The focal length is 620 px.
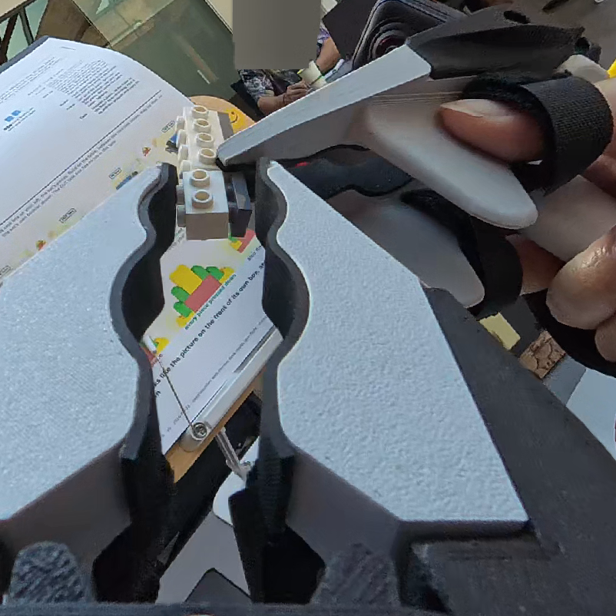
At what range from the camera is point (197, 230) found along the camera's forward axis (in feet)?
0.464

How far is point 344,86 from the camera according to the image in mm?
157

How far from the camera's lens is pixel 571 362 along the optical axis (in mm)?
511

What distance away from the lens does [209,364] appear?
51.5 centimetres

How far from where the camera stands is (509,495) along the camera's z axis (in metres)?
0.073

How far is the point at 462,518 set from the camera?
71 mm
